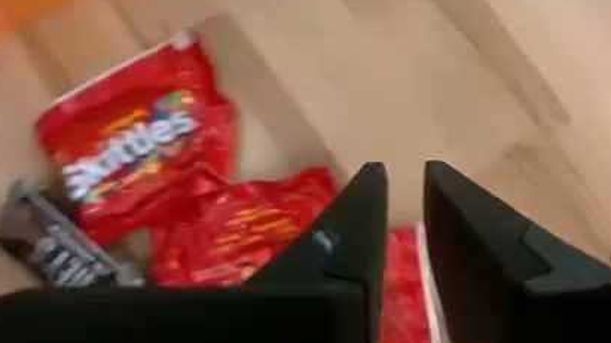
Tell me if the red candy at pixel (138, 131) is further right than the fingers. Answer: no
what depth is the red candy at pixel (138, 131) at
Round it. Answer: 0.20m
